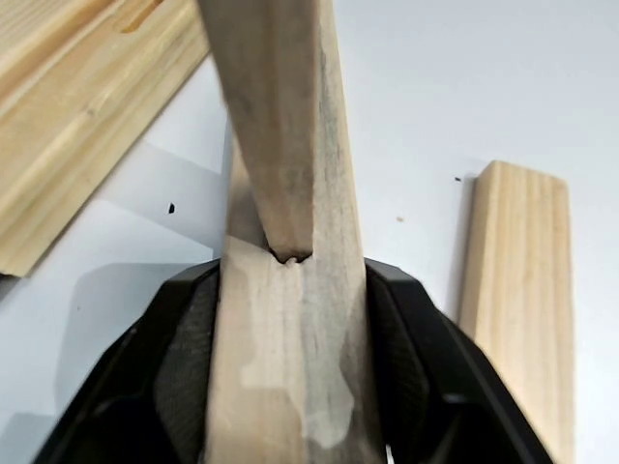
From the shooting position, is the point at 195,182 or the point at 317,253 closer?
the point at 317,253

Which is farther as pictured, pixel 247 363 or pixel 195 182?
pixel 195 182

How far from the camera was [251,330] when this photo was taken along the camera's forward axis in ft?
0.25

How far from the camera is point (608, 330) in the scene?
9.6cm

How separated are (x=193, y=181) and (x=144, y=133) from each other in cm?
3.3

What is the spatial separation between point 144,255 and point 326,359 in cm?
7.0

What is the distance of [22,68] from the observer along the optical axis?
110mm

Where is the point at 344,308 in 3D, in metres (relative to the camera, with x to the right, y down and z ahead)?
(0.012, 0.016, 0.079)

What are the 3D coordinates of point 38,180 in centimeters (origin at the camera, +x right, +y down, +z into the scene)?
(-8.1, -2.1, 9.1)

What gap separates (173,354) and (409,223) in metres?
0.09

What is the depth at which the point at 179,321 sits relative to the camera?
0.210ft

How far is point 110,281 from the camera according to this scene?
0.10 metres

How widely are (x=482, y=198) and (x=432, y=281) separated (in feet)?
0.12

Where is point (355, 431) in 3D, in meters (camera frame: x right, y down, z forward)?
(0.013, 0.042, 0.067)

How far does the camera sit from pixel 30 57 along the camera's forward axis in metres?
0.11

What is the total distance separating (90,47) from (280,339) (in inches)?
5.38

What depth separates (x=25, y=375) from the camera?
0.08m

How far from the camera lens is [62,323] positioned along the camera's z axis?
0.296 feet

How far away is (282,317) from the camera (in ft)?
0.25

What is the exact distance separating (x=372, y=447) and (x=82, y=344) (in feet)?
0.28
